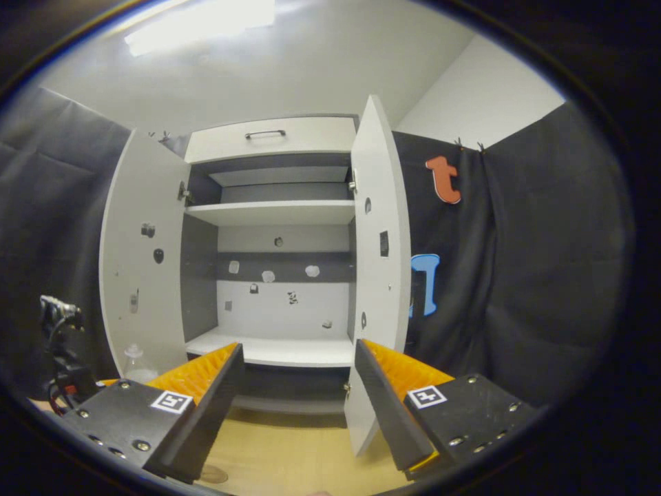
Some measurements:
nearer item, the point at column 215, row 315 vs the point at column 265, row 391: The point at column 265, row 391
range to the point at column 264, row 87: 57.4 in
the point at column 215, row 315 / the point at column 265, row 391 distance: 14.2 in
range the point at column 253, row 126 to the point at column 290, row 190: 12.0 in
closer to viewer the point at column 154, row 286 vs the point at column 290, row 190: The point at column 154, row 286
distance from camera to the point at column 158, row 355: 12.3 in
